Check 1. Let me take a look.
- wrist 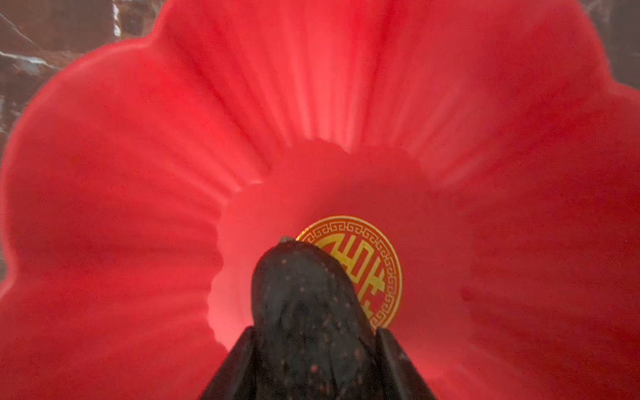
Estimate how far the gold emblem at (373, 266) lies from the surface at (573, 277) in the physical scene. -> 3.2 inches
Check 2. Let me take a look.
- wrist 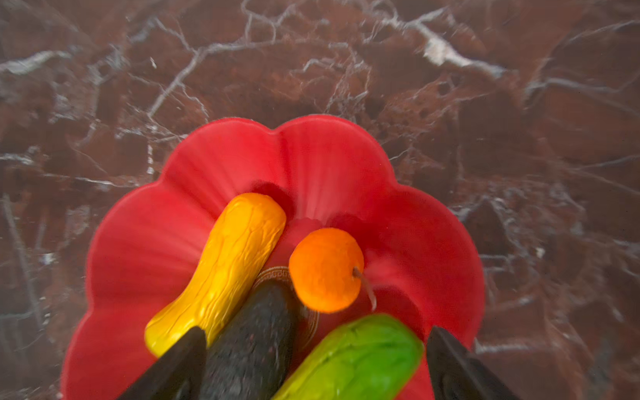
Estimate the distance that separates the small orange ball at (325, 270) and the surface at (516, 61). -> 8.7 inches
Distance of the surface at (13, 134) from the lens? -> 10.8 inches
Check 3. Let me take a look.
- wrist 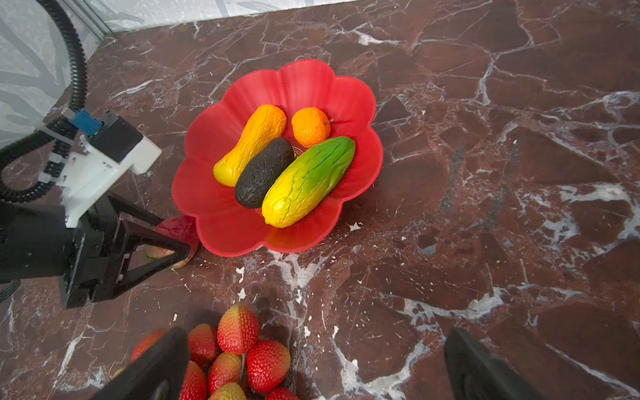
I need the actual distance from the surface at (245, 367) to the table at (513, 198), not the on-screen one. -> 11.6 inches
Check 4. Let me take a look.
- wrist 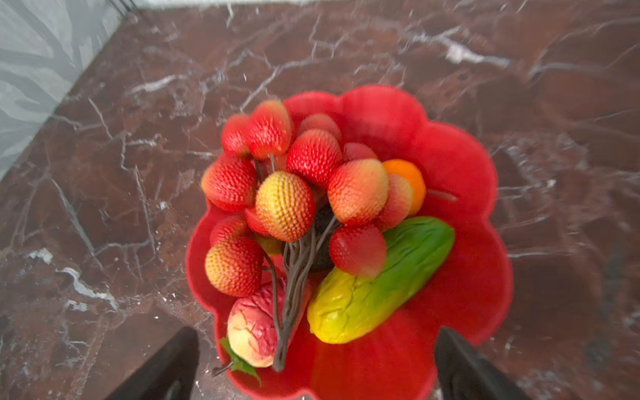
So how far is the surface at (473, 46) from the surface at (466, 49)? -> 0.3 inches
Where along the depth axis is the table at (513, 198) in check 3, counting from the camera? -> 10.5 inches
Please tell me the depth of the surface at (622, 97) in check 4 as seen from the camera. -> 9.4 inches
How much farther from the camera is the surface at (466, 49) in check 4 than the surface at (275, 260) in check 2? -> 3.6 inches
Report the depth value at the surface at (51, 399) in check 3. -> 11.4 inches
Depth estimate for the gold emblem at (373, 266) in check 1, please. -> 5.2 inches
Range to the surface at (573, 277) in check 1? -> 4.4 inches
